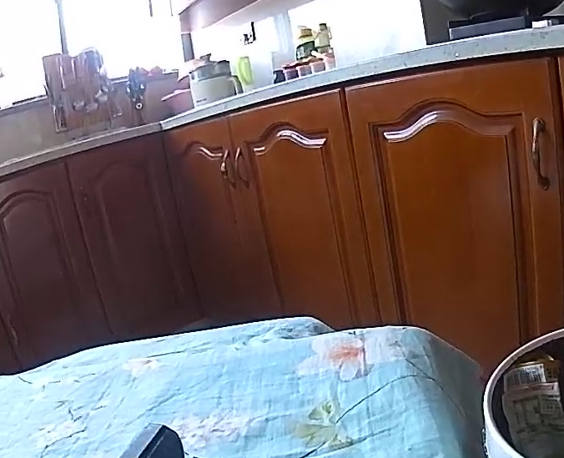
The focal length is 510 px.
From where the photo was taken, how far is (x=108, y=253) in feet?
5.308

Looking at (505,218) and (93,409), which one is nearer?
(93,409)

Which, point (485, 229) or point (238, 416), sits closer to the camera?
point (238, 416)

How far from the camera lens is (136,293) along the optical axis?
1.675 m

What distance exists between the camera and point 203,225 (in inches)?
63.79

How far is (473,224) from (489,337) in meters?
0.218

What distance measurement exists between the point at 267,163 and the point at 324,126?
23.5 centimetres

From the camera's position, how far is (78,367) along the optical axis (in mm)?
556

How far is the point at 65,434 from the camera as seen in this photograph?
41.3 centimetres

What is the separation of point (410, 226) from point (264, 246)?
514mm

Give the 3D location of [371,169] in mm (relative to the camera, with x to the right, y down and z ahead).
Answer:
(173, -117, 997)

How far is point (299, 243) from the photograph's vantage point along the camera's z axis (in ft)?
4.106

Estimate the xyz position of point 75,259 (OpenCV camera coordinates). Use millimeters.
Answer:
(-668, 83, 1561)

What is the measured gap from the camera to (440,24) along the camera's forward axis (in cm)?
115.5

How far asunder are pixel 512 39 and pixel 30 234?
141.3 cm

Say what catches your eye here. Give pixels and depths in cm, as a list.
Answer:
- green pouch (542,426): 29.8 cm

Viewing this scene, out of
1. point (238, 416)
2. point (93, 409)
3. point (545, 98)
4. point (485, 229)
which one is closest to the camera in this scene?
point (238, 416)

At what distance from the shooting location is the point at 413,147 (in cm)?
89.7
